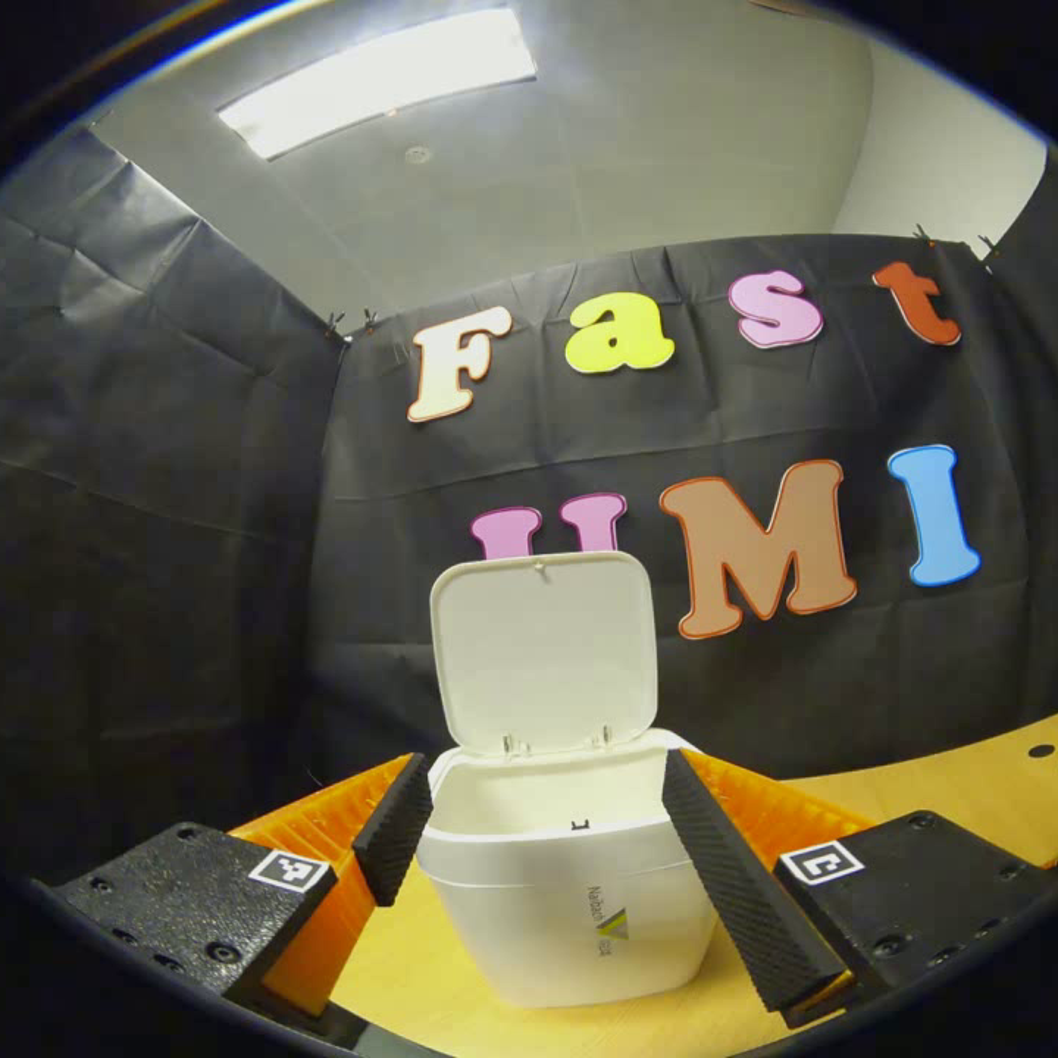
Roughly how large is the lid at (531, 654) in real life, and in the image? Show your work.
Physical span ≈ 18.6 cm
Edge pixels: (437, 662), (654, 644)
Span in pixels = √((654 - 437)² + (662 - 644)²) = 218 px
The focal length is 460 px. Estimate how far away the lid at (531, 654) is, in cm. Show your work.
Depth = focal length · physical span / span in pixels = 460 · 18.6 / 218 = 39.2 cm
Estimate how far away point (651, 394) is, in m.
0.822
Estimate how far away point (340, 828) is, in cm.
8.6
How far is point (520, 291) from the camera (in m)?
0.996
